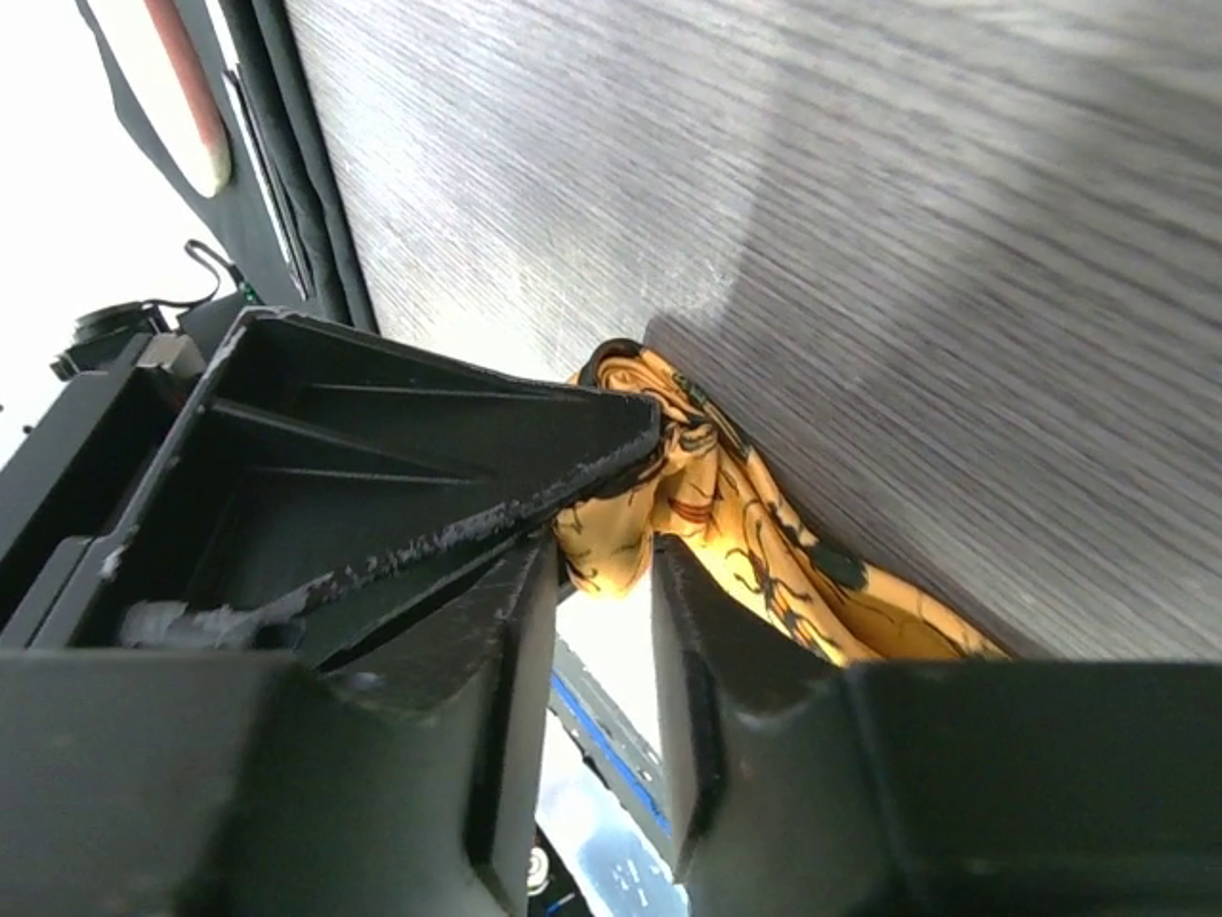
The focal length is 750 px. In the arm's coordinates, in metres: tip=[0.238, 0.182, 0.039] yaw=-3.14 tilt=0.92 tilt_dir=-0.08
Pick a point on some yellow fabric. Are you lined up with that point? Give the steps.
Yellow fabric: at (711, 495)
Where the gripper would land if lowered straight down: (679, 499)
Error right in the image ≈ 0.006 m
Error up in the image ≈ 0.005 m
Image right, in the arm's axes = (cos(yaw), sin(yaw)) = (cos(-3.14), sin(-3.14)) = (-1.000, -0.002)
Image up, in the arm's axes = (-sin(yaw), cos(yaw)) = (0.002, -1.000)
Move = error right · image right + error up · image up = 0.006 · (-1.000, -0.002) + 0.005 · (0.002, -1.000) = (-0.006, -0.005) m
Goal = tip + move = (0.238, 0.182) + (-0.006, -0.005) = (0.232, 0.177) m
Length of the move = √((-0.006)² + (-0.005)²) = 0.008 m
Lined up (within 0.02 m)? 0.008 < 0.02, so yes
